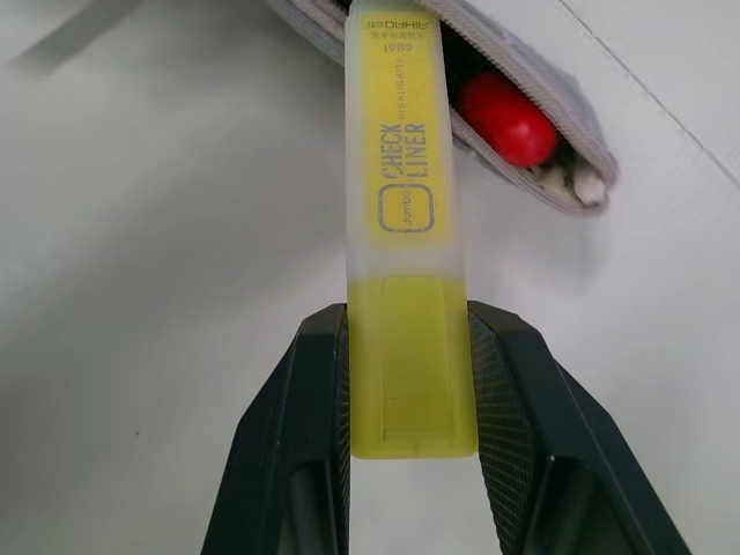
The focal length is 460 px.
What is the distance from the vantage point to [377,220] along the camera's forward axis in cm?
9.6

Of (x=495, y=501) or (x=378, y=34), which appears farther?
(x=378, y=34)

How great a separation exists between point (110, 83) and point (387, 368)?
17.9 cm

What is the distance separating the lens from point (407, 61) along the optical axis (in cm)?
11.0

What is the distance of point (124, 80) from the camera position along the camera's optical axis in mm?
190

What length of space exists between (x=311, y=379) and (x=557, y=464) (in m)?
0.04

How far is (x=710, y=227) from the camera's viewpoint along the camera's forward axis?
22.9cm

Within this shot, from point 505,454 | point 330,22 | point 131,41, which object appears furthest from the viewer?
point 131,41

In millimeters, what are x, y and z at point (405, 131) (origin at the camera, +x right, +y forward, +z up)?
(9, 104, 33)

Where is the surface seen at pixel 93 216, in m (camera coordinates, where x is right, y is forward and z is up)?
(-0.105, 0.175, 0.023)

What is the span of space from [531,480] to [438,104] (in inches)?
3.26

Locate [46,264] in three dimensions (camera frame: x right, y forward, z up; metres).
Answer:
(-0.118, 0.168, 0.005)

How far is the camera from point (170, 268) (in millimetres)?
174

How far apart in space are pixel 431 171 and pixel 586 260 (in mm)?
134

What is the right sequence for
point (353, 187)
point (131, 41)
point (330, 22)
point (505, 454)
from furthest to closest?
point (131, 41)
point (330, 22)
point (353, 187)
point (505, 454)

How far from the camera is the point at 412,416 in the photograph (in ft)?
0.28

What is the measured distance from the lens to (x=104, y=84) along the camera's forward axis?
18.8 centimetres

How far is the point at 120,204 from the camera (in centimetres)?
17.8

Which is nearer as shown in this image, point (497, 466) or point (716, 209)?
point (497, 466)

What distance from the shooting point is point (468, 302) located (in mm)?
94

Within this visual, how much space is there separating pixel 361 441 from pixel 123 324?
0.12m

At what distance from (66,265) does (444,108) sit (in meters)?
0.15

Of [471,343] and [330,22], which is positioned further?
[330,22]
